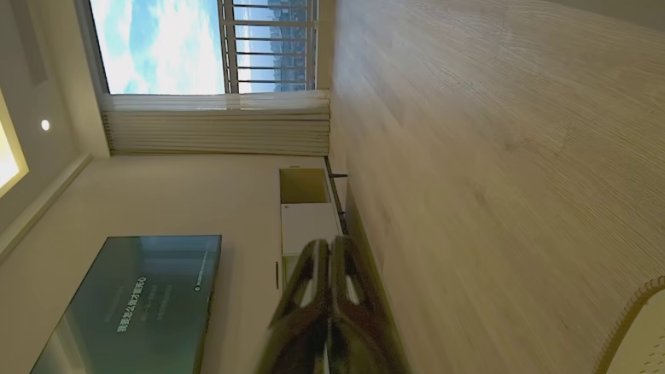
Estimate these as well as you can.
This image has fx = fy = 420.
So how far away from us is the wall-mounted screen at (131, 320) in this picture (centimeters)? 212.9 centimeters
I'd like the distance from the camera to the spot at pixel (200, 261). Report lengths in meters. 2.531 meters
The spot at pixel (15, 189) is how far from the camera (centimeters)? 312.0 centimeters
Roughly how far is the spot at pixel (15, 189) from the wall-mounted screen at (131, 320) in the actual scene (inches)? 71.7 inches
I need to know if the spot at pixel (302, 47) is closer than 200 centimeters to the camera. no
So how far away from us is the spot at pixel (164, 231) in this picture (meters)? 2.909 meters
